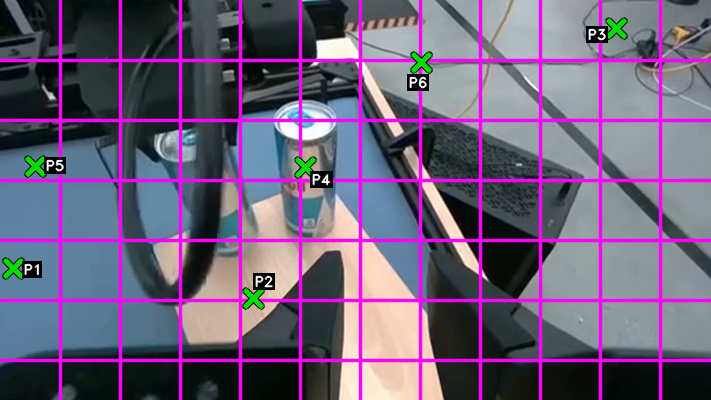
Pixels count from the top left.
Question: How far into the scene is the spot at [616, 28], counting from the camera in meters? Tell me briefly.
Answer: About 2.616 metres.

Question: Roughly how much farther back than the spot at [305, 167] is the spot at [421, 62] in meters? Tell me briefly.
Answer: 1.877 metres farther.

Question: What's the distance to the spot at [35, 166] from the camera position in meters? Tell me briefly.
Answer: It's roughly 0.547 metres from the lens.

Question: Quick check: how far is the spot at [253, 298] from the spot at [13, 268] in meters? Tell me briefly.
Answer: approx 0.277 metres

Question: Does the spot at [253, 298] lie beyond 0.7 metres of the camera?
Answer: No.

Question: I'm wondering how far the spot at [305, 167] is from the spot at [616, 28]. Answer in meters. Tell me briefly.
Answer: I'd say 2.962 metres.

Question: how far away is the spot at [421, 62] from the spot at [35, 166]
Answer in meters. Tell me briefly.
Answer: Around 1.970 metres, point to point.

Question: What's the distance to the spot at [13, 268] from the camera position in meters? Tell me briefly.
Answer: I'd estimate 0.450 metres.

